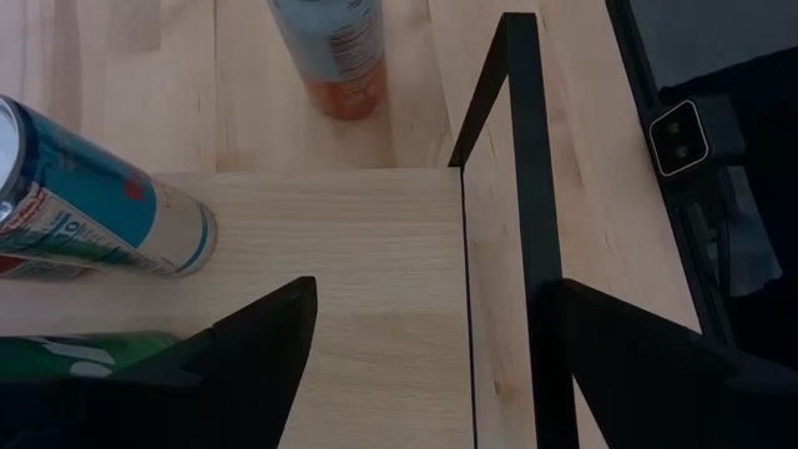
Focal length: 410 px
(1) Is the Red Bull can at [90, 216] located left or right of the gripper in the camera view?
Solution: left
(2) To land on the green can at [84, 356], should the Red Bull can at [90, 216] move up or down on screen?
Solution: down
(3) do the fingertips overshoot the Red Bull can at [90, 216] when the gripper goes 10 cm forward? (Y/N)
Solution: Y
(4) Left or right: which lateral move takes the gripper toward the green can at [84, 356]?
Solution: left
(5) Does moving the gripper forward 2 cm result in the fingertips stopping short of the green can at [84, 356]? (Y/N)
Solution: Y
